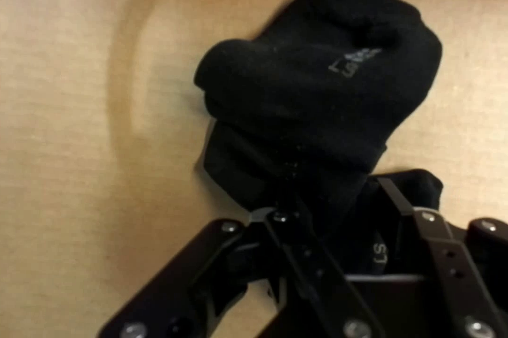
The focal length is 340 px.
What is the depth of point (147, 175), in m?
0.183
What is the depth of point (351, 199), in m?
0.156
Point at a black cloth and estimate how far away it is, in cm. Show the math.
Location: (314, 88)
Opposite edges: (221, 41), (385, 141)
Apparent size = sqrt((385 - 221)^2 + (141 - 41)^2) = 192 px
Physical size: about 8.3 cm
Distance from the camera = focal length * physical size / apparent size = 340 * 8.3 / 192 = 14.7 cm
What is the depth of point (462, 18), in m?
0.169
